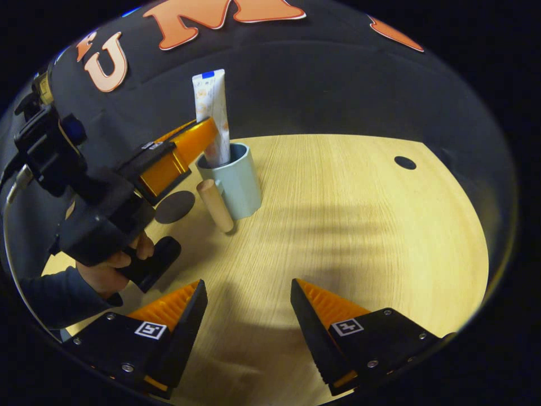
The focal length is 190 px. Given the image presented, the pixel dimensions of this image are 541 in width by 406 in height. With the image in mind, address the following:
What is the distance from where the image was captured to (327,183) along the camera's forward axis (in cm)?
31.2

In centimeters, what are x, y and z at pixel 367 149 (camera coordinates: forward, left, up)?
(36.9, -23.4, 14.2)

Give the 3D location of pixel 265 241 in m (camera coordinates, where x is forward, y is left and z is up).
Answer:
(0.248, 0.006, -0.060)

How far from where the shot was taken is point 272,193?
313mm

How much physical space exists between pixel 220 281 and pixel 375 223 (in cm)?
23.8

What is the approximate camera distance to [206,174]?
0.716 ft

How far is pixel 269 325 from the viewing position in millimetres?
161

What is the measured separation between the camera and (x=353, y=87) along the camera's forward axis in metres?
0.309

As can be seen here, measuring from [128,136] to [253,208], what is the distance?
2.079 ft

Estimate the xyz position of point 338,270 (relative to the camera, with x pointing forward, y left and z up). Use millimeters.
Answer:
(199, -88, -93)

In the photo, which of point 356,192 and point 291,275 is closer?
point 291,275

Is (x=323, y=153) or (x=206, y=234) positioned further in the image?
(x=323, y=153)

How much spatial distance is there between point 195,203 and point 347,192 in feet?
0.923

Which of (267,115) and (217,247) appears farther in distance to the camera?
(267,115)

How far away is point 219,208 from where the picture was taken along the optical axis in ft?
0.725

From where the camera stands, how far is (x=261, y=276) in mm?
210

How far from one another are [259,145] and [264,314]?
42.3cm

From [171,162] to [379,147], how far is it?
1.460 ft

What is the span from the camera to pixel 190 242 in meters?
0.263

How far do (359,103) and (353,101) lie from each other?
1.7 cm

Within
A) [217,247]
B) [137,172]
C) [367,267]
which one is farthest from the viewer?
[217,247]

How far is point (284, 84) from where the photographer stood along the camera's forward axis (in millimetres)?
345

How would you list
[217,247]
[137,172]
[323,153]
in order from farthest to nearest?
[323,153] > [217,247] > [137,172]
